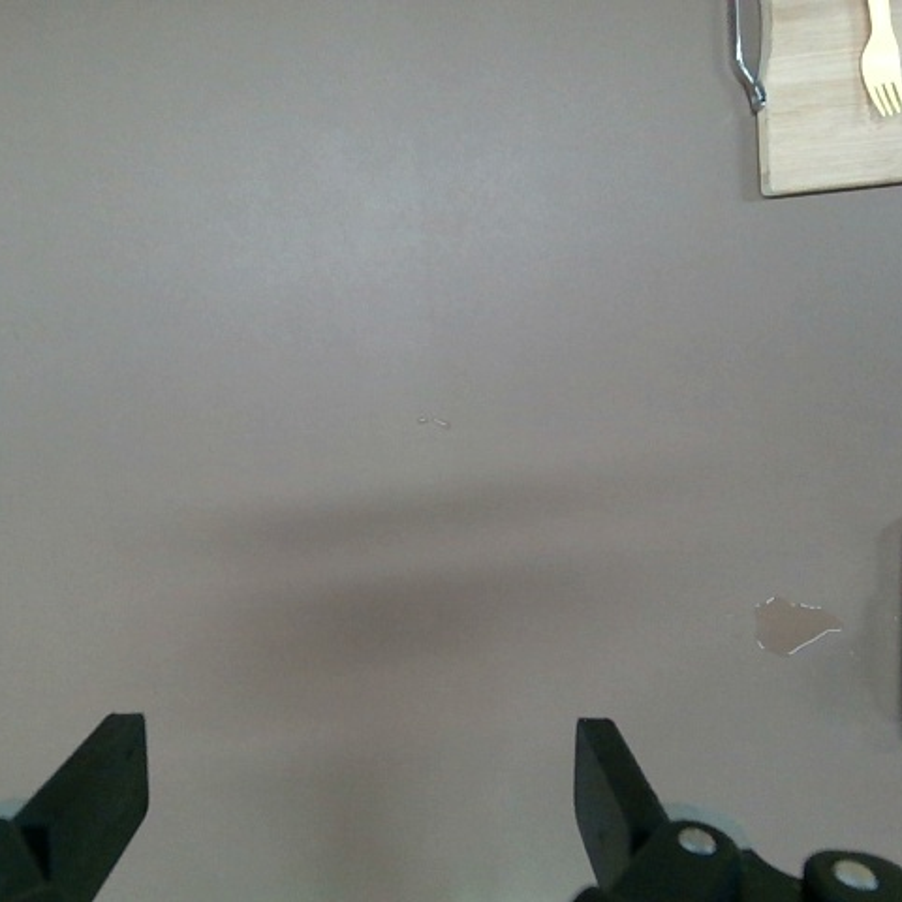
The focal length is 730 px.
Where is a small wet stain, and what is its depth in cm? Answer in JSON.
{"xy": [786, 628], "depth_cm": 59.2}
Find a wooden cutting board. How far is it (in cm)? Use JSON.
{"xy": [824, 136], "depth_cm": 52.5}
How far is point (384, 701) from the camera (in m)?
0.605
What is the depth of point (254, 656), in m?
0.598
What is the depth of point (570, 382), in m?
0.560
